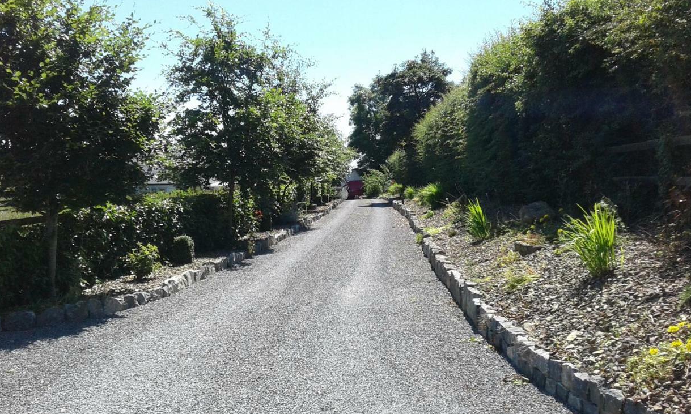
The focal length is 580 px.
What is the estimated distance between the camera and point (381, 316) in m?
7.51

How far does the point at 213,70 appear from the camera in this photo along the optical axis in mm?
14539

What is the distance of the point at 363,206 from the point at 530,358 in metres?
30.3

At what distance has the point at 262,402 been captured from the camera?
472 cm

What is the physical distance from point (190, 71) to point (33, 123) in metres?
7.12

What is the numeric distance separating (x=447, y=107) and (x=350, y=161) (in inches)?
586

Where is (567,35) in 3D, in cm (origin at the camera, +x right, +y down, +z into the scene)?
(371, -286, 969)

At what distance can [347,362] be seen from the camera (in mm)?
5663

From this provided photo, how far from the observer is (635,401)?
3.96 m

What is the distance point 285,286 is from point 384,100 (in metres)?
39.7

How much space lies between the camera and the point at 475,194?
15407 millimetres

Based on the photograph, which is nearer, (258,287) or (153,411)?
(153,411)

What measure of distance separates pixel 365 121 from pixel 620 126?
2054 inches

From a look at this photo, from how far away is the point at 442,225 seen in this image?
618 inches

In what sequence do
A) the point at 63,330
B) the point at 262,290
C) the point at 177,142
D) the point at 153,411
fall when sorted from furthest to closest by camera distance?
the point at 177,142, the point at 262,290, the point at 63,330, the point at 153,411

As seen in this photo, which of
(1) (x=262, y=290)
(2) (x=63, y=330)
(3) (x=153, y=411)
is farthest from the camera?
(1) (x=262, y=290)

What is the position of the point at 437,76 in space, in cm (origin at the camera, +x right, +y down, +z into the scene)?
(685, -967, 4295)

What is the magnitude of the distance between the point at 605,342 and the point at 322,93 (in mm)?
25222

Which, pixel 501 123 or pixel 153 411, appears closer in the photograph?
pixel 153 411

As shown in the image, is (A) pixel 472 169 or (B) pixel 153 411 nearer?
(B) pixel 153 411

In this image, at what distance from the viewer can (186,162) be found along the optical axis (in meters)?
14.5

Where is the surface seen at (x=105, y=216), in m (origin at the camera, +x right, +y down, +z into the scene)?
(-4.07, 0.16, 9.77)

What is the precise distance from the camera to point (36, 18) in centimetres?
817
